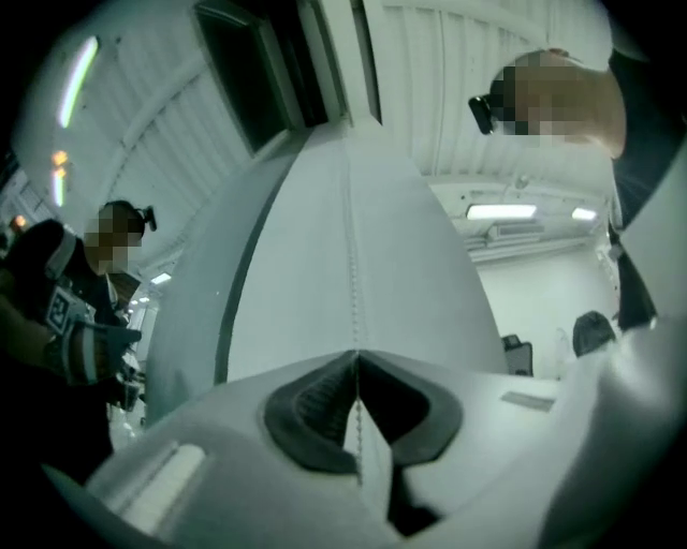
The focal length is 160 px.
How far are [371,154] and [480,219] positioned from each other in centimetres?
250.1

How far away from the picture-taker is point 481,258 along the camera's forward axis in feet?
7.454

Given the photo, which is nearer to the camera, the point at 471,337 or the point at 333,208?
the point at 471,337

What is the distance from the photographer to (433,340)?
0.485 feet

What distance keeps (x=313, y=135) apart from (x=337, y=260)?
31.10 inches

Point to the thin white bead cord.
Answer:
[349,204]

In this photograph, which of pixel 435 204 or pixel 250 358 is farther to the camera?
pixel 435 204

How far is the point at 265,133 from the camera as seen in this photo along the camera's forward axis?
619 millimetres

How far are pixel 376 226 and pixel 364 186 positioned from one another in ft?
0.419

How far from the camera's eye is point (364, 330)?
166mm

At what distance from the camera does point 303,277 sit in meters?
0.217

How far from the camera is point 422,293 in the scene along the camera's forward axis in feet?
0.576

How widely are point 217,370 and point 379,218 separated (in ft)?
1.096

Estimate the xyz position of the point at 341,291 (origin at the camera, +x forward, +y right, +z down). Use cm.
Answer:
(19.6, -1.0, 2.1)

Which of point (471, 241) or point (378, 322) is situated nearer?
point (378, 322)

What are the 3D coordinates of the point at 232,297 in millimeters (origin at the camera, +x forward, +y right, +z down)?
(224, -188, 38)

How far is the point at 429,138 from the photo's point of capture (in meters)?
1.136

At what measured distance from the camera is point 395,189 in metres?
0.285
